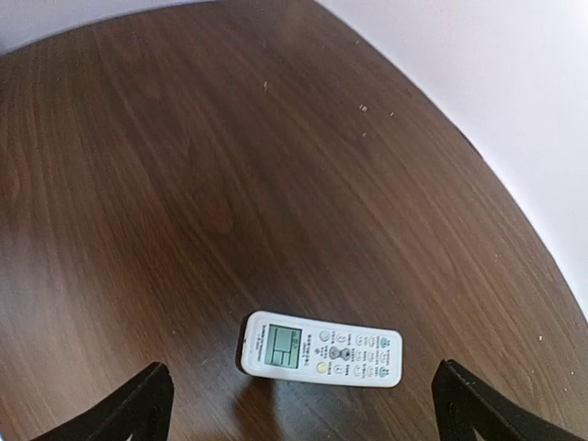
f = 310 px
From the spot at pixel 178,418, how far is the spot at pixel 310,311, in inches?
5.5 inches

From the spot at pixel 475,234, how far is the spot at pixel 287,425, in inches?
12.7 inches

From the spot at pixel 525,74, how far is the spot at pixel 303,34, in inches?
15.1 inches

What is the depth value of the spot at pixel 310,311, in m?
0.257 metres

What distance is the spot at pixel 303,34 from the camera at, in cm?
48.3 centimetres

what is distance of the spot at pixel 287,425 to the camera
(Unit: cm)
20.5 centimetres

